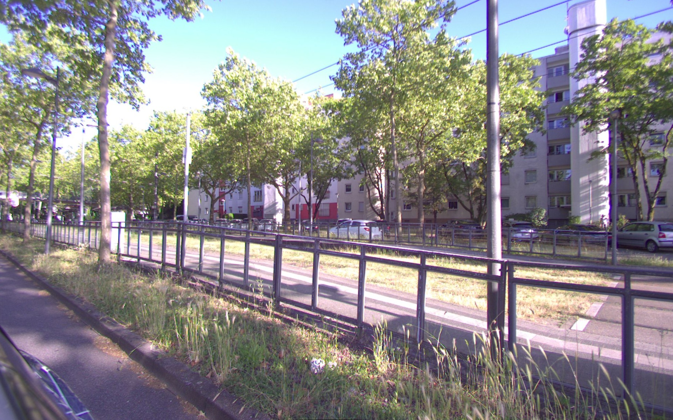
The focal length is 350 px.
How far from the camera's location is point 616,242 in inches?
414

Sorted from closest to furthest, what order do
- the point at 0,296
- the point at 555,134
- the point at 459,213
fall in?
the point at 0,296 → the point at 555,134 → the point at 459,213

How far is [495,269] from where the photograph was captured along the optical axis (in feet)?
31.0

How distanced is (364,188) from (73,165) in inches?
1828

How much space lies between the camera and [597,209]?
31.5m

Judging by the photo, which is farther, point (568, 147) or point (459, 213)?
point (459, 213)

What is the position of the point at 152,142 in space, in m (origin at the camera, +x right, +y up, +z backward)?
(-16.24, 5.83, -31.71)

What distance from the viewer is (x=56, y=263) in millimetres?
9103

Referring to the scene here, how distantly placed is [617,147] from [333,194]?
44.7 meters

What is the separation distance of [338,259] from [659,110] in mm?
24188

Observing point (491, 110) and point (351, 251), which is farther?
point (351, 251)

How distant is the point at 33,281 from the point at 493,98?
9964 millimetres

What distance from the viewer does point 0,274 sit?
9.31 m

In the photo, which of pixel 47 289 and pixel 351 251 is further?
pixel 351 251

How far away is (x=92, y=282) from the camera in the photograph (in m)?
6.26

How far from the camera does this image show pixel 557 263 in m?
10.6

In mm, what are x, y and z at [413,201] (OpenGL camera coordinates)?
(10890, 971, -46575)

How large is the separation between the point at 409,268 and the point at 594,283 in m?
4.05

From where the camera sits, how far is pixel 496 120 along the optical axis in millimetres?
2875

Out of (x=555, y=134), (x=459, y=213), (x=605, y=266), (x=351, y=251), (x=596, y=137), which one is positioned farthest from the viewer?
(x=459, y=213)

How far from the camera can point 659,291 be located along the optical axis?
265 inches

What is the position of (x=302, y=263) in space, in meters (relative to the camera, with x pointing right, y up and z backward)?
(-0.91, -1.69, -11.06)

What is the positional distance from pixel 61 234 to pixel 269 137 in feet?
61.9
